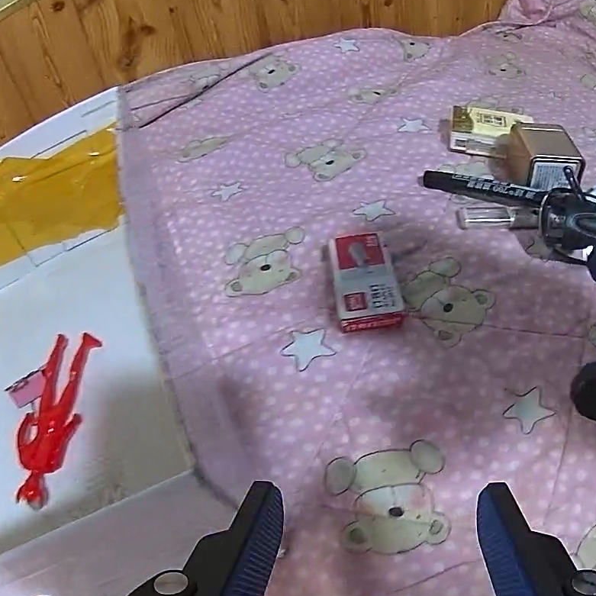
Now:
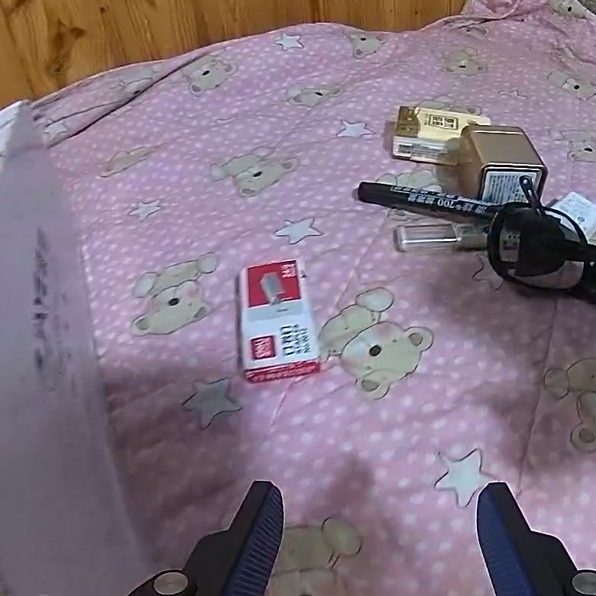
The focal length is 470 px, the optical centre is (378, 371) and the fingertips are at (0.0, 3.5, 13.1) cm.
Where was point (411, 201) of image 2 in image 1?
[470, 187]
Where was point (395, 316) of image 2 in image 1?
[463, 280]
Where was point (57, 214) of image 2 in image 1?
[145, 193]
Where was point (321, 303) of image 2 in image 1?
[399, 269]
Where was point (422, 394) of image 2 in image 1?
[489, 343]
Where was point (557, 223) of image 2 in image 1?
[595, 207]
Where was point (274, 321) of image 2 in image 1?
[363, 281]
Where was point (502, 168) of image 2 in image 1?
[547, 159]
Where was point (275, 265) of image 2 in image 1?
[360, 237]
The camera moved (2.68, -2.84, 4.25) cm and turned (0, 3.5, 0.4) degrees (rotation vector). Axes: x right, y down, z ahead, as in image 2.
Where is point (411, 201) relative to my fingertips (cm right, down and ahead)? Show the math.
In image 1: (470, 187)
Lens distortion: too large to triangulate
Depth by eye: about 29.0 cm
Right of the camera: about 2.1 cm
Down from the camera: about -11.0 cm
Offset = (right, down, depth) - fingertips = (2.1, -11.0, 29.0) - (0.0, 3.5, 13.1) = (2.1, -14.5, 15.9) cm
Would the fingertips close on that exact spot? no
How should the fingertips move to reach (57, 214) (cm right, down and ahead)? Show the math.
In image 1: (145, 193)
Lens distortion: too large to triangulate
Depth by eye: about 23.7 cm
Right of the camera: about -20.6 cm
Down from the camera: about -10.1 cm
Offset = (right, down, depth) - fingertips = (-20.6, -10.1, 23.7) - (0.0, 3.5, 13.1) = (-20.6, -13.6, 10.6) cm
Would the fingertips close on that exact spot? no
